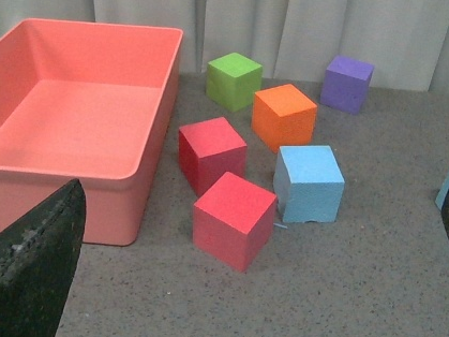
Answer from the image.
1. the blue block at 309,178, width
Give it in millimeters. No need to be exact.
80 mm
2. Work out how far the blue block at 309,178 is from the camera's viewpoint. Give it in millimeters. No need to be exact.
436 mm
